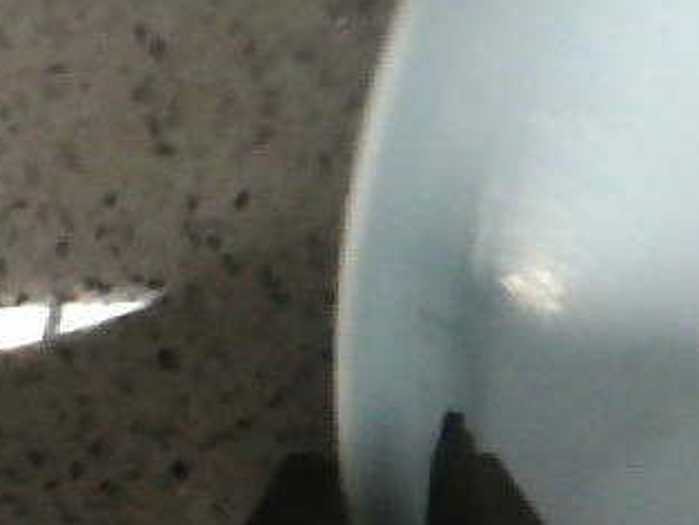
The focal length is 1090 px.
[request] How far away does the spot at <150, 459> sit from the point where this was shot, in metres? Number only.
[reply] 0.126
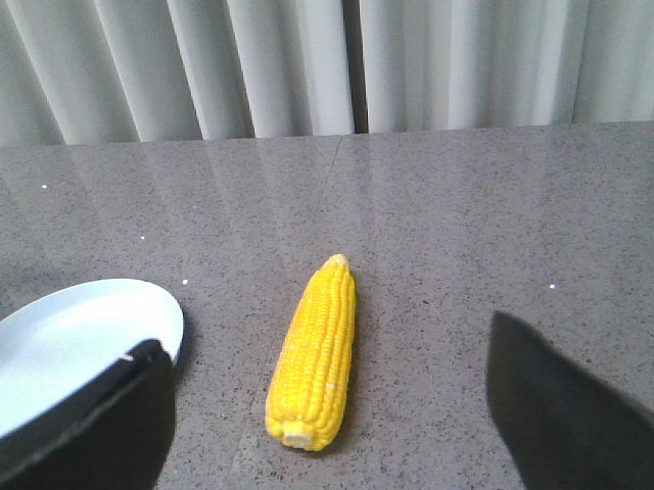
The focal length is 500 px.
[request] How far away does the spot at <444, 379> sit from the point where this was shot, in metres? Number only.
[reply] 0.364
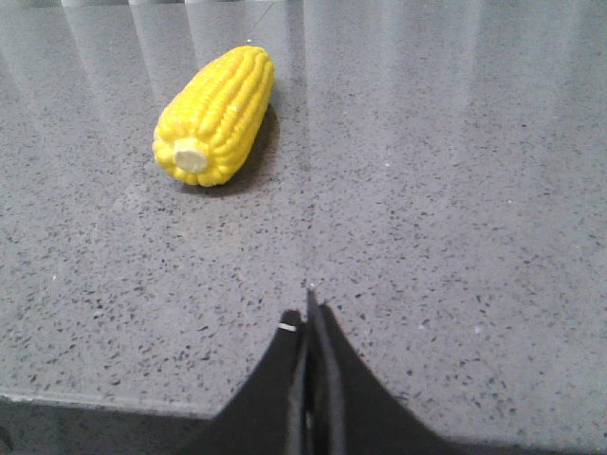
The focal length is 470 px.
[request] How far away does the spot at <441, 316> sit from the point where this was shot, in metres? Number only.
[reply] 0.178
